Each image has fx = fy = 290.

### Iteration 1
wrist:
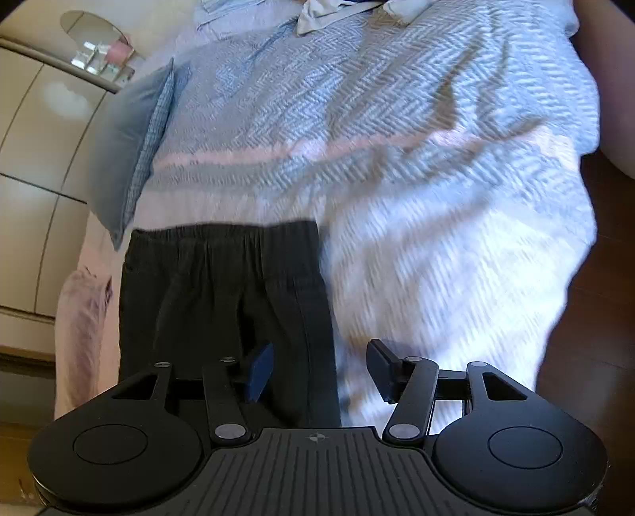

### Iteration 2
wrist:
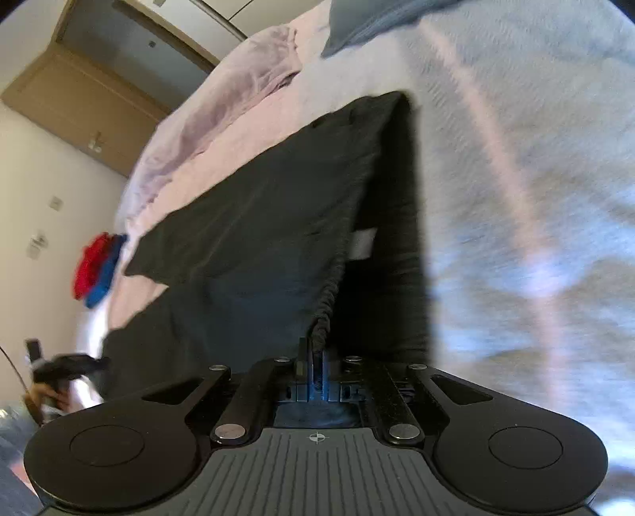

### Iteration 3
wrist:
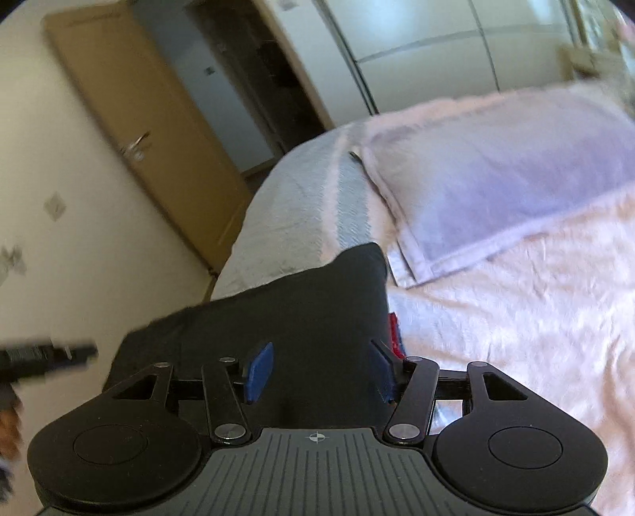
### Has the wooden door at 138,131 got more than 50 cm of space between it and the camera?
Yes.

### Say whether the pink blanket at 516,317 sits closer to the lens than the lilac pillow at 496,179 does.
Yes.

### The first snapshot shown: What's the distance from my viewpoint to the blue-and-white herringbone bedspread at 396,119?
19.9 cm.

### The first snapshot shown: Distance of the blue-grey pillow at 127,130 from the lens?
50.7 cm.

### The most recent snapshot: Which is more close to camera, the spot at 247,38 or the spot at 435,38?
The spot at 435,38.

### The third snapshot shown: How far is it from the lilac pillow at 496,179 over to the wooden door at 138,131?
161.5 cm.

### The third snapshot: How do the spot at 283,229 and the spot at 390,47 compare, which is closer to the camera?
The spot at 283,229.

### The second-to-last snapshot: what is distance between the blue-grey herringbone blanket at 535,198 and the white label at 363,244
13.9 cm.

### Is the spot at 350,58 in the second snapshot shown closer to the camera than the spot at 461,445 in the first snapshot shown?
No.

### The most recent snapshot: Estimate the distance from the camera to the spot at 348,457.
5.0 cm.

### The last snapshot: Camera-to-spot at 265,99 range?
261.3 cm.

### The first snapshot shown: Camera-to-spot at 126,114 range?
49.3 cm.

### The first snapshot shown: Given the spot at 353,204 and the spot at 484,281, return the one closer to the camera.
The spot at 484,281.

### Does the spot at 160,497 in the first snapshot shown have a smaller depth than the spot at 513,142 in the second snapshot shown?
Yes.

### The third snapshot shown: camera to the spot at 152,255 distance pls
134.7 cm.

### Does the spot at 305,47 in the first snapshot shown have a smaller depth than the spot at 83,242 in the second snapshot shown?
Yes.

